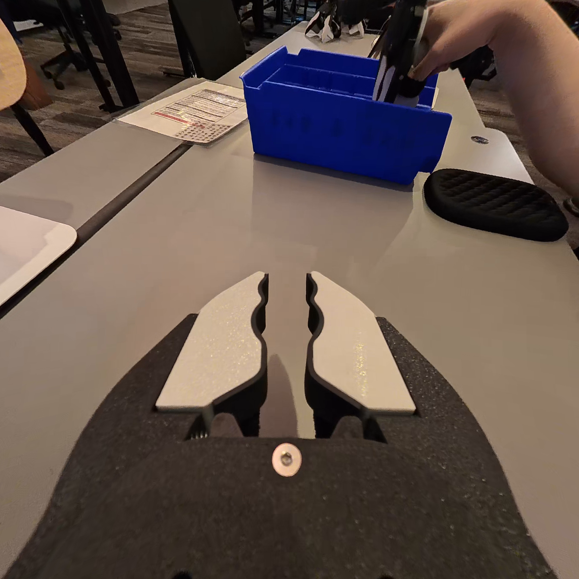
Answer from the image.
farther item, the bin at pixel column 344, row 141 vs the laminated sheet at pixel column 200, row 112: the laminated sheet
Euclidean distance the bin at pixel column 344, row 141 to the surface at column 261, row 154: 6 inches
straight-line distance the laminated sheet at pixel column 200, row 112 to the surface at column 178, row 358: 23 inches
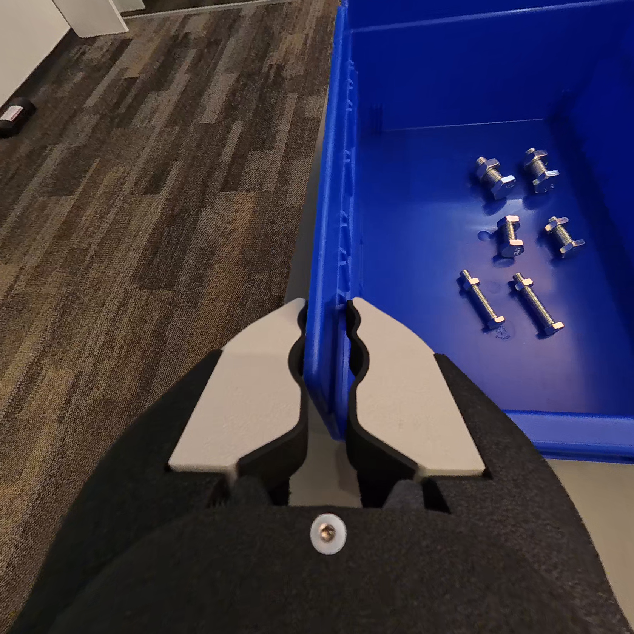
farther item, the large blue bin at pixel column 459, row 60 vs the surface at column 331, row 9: the surface at column 331, row 9
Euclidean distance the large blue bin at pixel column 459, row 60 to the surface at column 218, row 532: 13 inches
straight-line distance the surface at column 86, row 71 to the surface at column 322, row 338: 118 inches
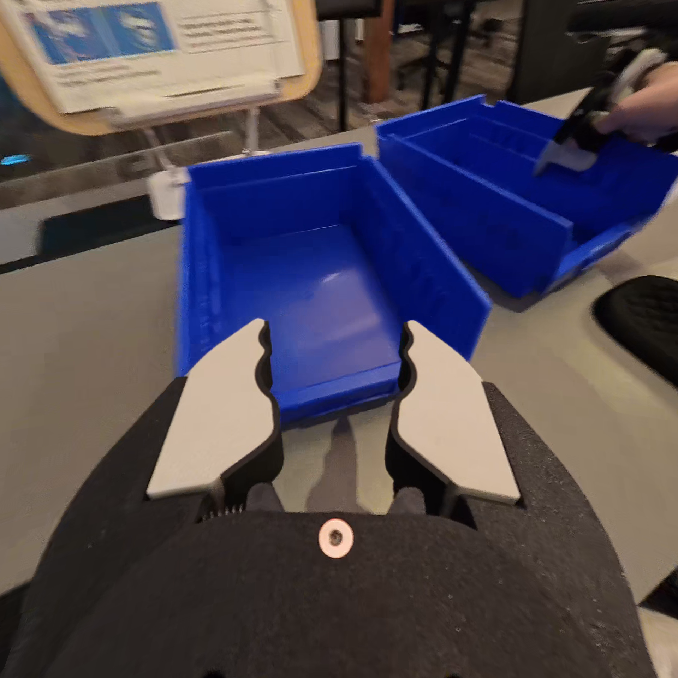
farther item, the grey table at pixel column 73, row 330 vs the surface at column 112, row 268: the surface at column 112, row 268
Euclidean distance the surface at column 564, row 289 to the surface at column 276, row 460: 16 inches
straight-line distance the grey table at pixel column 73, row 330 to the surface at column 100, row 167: 103 inches
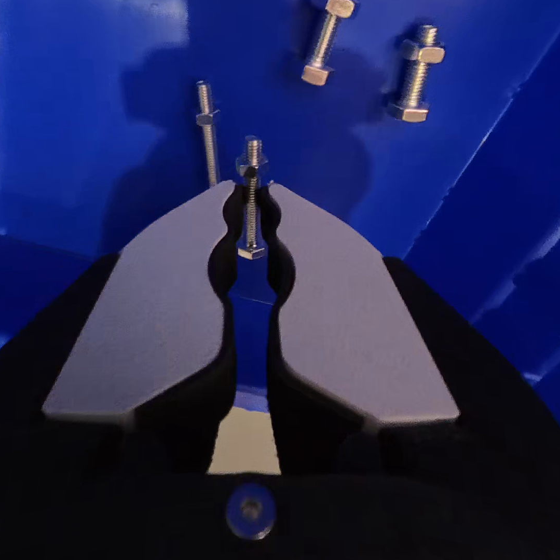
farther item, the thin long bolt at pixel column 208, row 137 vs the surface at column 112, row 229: the surface at column 112, row 229
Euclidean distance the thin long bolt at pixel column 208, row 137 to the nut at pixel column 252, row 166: 1 inch
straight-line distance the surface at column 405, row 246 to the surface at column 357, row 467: 6 inches
